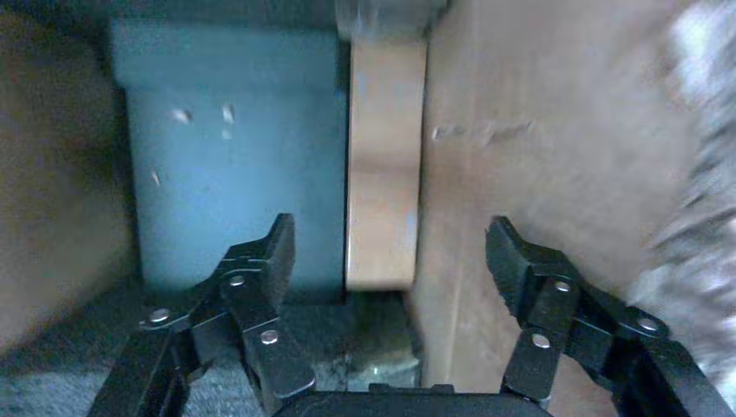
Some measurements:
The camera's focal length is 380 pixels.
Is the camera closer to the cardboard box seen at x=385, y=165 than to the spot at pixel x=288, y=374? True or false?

false

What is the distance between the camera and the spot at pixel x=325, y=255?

31.1 cm

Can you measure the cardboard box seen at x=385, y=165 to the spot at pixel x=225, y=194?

12.8 cm

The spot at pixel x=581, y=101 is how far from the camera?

12.8 cm

